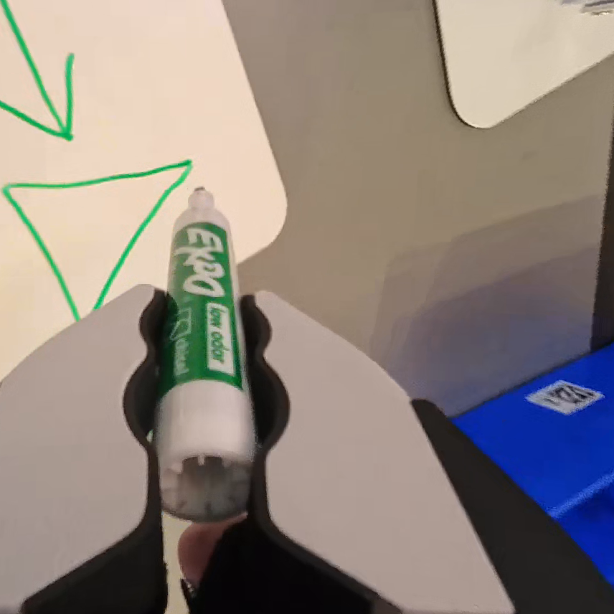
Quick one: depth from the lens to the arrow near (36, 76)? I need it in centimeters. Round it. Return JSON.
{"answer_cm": 20}
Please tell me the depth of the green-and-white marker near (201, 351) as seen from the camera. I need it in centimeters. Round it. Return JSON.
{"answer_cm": 10}
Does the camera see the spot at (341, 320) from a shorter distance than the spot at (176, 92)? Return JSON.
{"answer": false}
